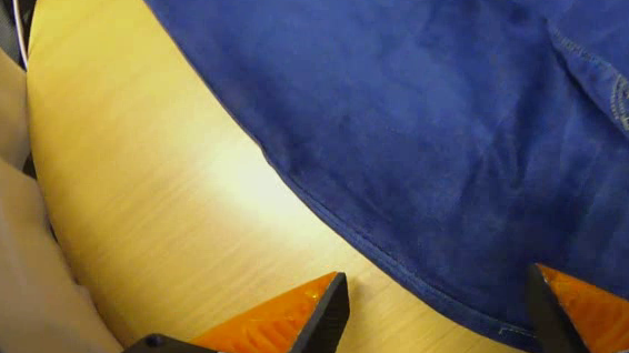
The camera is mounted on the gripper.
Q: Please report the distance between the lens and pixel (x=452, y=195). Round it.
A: Pixel (x=452, y=195) lies at roughly 6in from the camera.
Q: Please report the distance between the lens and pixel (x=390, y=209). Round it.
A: The z-distance from the camera to pixel (x=390, y=209) is 7in.
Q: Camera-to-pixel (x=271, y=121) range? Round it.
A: In this image, the depth of pixel (x=271, y=121) is roughly 8in.
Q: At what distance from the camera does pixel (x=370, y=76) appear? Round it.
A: Relative to the camera, pixel (x=370, y=76) sits at a depth of 8in.
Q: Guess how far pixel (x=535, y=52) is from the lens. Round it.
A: As far as I can tell, pixel (x=535, y=52) is 7in from the camera.
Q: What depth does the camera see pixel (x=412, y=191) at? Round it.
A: Pixel (x=412, y=191) is at a depth of 7in.
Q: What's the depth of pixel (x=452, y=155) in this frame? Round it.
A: Pixel (x=452, y=155) lies at roughly 7in from the camera.
